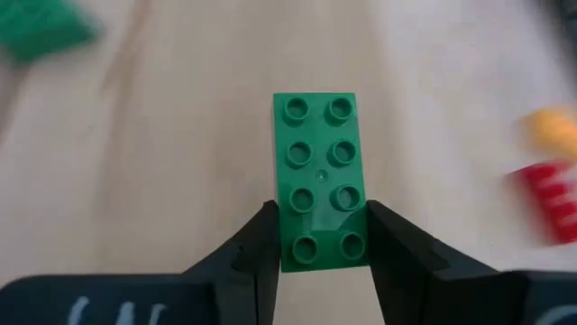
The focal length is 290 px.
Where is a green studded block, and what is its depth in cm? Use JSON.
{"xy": [317, 162], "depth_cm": 9.6}
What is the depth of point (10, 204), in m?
0.117
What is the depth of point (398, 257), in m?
0.072
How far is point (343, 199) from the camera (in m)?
0.094
